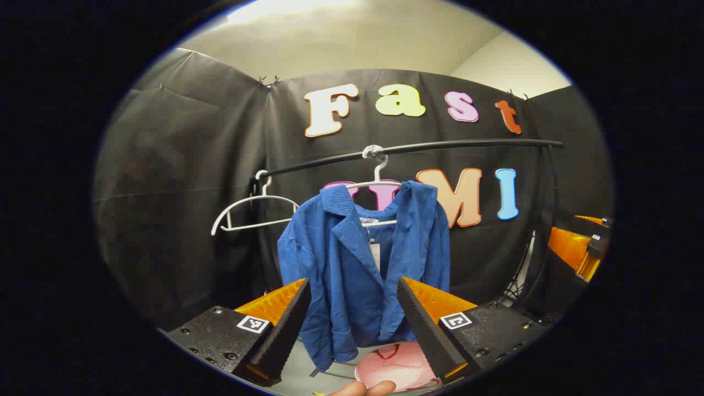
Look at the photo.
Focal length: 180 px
Which is the far one, point 251,259 or point 436,259? Answer: point 251,259
Next: point 428,104 or the black rail @ 418,148, which is closer to the camera? Answer: the black rail @ 418,148
Guess how far point 408,95 is from the lens. Answer in centimeters. Answer: 66.3 cm
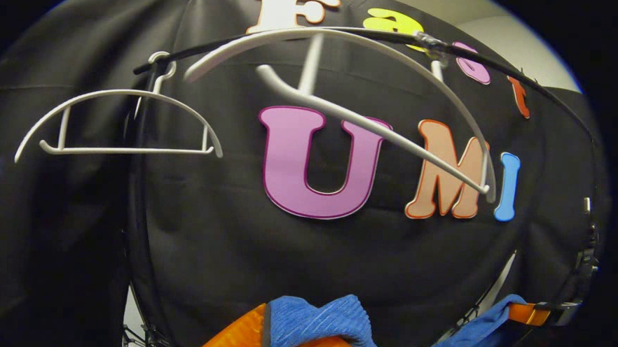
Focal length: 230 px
Next: point 466,199 or point 192,266, which is closer to the camera? Answer: point 192,266
Guess how far point 349,136 is from the lens. Answer in centimeters. Answer: 52.2 cm
